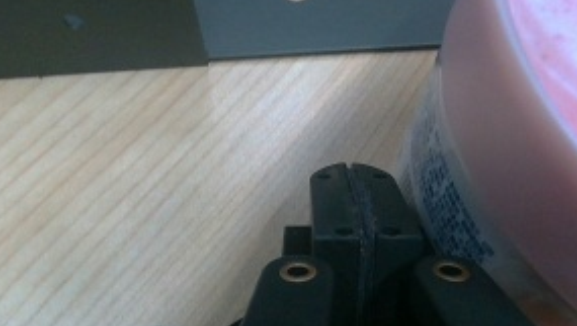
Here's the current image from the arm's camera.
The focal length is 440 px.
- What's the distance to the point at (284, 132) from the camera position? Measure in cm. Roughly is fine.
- About 13 centimeters.
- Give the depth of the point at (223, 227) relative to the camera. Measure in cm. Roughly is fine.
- Around 11 centimeters.
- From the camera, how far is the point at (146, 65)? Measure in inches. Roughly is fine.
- The depth is 5 inches.
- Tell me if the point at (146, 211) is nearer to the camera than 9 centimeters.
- No
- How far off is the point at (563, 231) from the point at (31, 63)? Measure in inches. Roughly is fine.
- approx 6 inches
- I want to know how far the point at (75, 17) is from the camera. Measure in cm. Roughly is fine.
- Roughly 12 centimeters.
